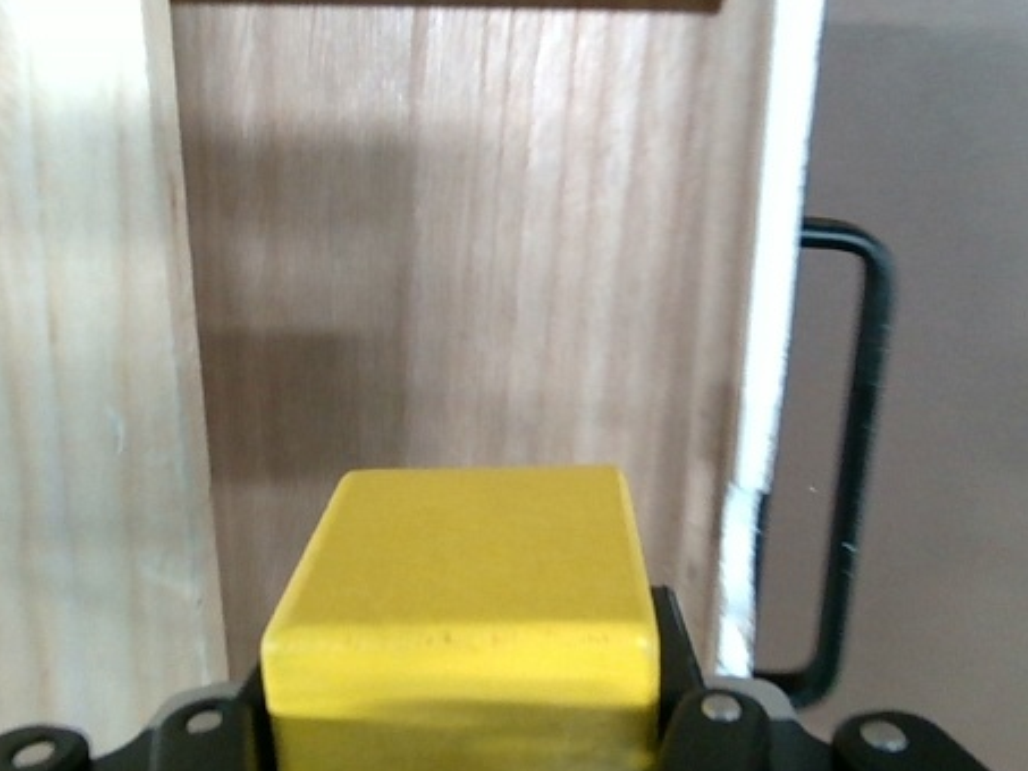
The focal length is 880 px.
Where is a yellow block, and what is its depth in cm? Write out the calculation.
Pixel: (464, 613)
Endpoints: (259, 658), (661, 658)
Apparent span = 661 - 259 = 402 px
Physical span ~ 5.2 cm
Depth = focal length * physical span / apparent span = 880 * 5.2 / 402 = 11.4 cm
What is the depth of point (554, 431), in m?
0.310
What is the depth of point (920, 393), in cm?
41.1
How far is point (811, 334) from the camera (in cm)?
41.2
